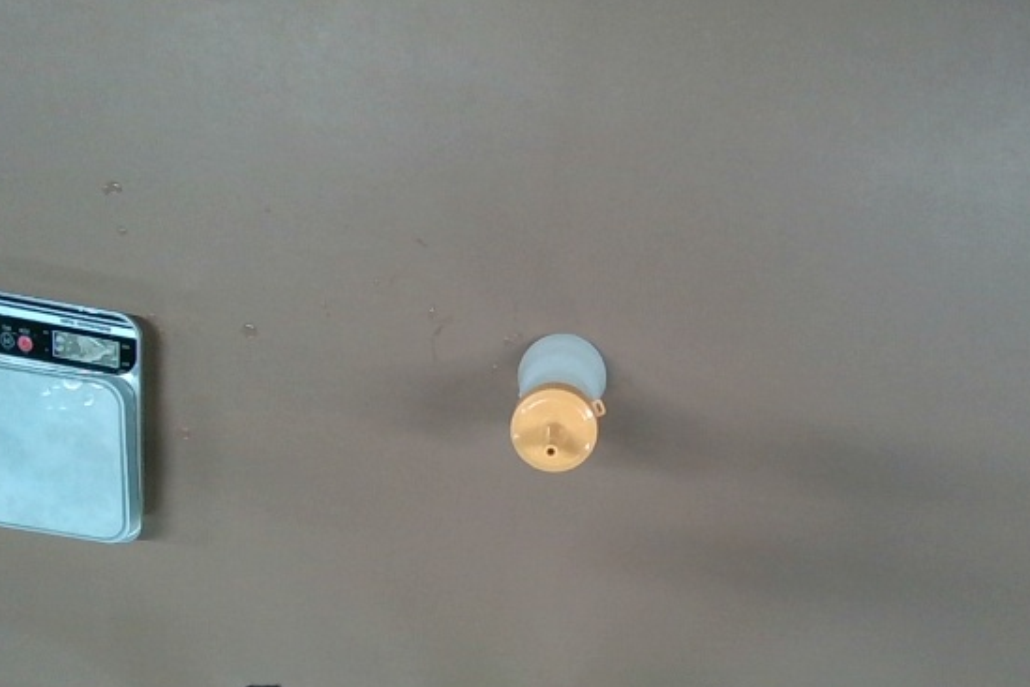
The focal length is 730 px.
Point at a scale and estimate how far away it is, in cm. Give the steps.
Pixel: (47, 374)
Opposite edges: (46, 301), (46, 532)
Size in pixels = 532 - 301 = 231 px
True size ≈ 19.6 cm
Depth = focal length · true size / size in pixels = 730 · 19.6 / 231 = 61.9 cm
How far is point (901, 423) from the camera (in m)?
0.590
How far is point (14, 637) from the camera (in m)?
0.697
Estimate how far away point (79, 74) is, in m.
0.541
